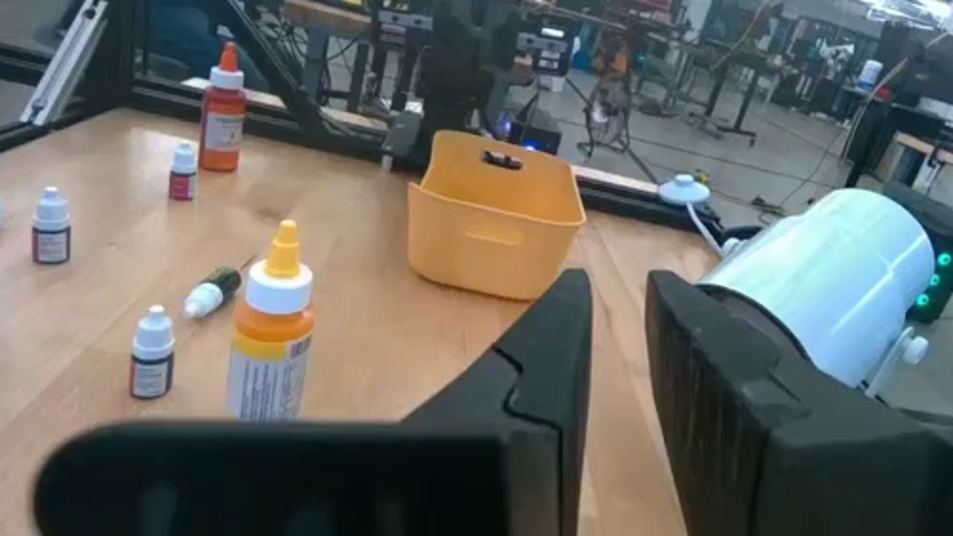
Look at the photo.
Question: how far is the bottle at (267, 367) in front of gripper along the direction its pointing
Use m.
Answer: 0.133

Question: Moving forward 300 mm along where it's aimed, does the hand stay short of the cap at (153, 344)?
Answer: Nope.

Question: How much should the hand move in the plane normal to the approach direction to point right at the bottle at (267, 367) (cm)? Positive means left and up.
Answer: +13.7, -10.4

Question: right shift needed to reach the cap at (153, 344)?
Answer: Nope.

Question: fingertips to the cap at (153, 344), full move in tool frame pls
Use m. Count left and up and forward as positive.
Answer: +0.201, -0.107, +0.154

